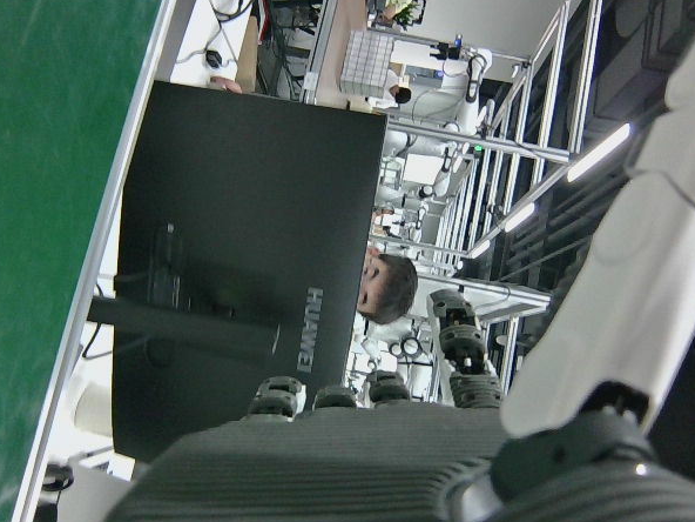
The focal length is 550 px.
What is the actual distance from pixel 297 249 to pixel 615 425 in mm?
603

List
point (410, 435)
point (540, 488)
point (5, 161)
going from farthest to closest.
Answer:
1. point (5, 161)
2. point (410, 435)
3. point (540, 488)

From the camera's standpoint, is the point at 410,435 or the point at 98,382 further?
the point at 98,382

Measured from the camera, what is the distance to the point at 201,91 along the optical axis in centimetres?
65.9

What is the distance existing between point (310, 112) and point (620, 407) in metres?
0.604

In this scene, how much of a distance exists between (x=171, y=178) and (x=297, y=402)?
55.1cm

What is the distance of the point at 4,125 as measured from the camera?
0.718 ft

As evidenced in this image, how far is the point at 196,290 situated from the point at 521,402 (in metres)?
0.642

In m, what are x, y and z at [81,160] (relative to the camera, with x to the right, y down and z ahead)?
(-0.133, -0.050, 0.274)

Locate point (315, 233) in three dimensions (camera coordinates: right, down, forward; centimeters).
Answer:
(-3.9, -3.3, 65.7)

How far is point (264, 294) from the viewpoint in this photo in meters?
0.676

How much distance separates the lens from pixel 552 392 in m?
0.075

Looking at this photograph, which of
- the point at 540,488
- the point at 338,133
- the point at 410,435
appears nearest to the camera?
the point at 540,488

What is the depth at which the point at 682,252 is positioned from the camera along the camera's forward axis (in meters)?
0.069

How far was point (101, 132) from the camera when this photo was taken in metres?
0.288

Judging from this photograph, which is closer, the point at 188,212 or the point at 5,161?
the point at 5,161

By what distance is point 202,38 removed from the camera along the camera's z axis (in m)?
0.944

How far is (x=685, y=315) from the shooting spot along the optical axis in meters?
0.069

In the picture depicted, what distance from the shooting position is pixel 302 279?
26.28 inches

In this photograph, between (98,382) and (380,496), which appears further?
(98,382)

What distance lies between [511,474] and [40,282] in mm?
250

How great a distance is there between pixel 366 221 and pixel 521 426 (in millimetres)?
576

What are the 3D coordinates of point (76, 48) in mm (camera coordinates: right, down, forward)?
(-126, -99, 255)
